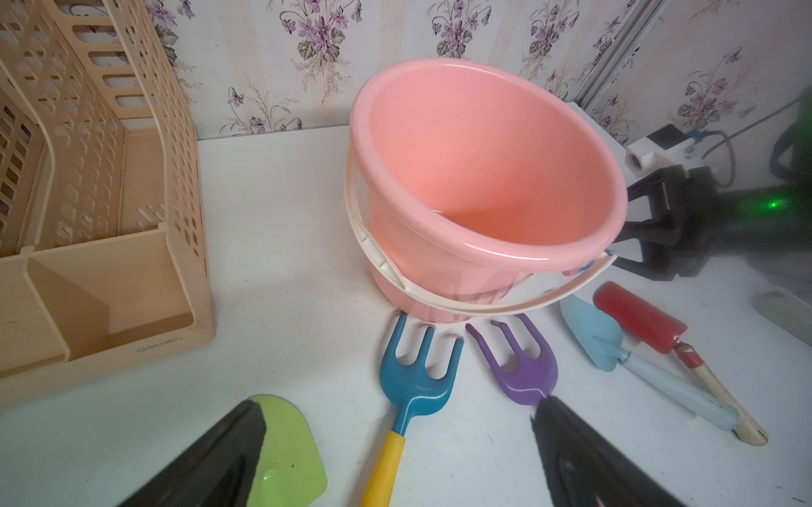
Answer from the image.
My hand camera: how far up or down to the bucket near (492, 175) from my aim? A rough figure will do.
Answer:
Up: 11 millimeters
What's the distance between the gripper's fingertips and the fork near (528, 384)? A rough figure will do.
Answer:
Approximately 248 millimeters
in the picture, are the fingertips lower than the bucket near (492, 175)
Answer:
Yes
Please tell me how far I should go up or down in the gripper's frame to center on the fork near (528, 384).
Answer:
Down: 158 millimeters
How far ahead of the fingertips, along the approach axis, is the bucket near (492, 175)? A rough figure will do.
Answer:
Approximately 271 millimeters
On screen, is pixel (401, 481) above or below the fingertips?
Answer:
Below
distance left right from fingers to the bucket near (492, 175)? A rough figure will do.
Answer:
Right: 106 millimeters
